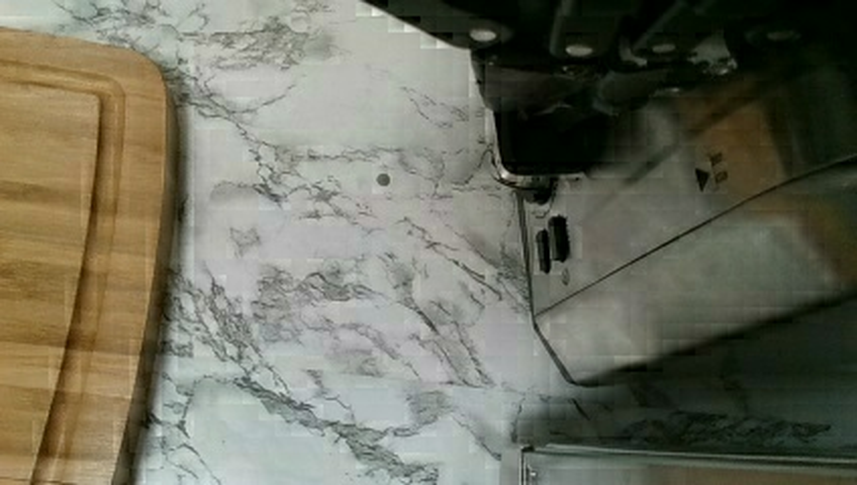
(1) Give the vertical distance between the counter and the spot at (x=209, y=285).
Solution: 0.0 inches
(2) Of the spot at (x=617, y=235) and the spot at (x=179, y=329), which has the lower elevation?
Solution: the spot at (x=179, y=329)
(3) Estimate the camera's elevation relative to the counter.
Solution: 10.1 inches
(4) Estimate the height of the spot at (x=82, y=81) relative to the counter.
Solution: 0.7 inches
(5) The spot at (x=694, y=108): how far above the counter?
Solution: 5.6 inches
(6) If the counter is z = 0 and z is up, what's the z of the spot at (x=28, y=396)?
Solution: 0.7 inches
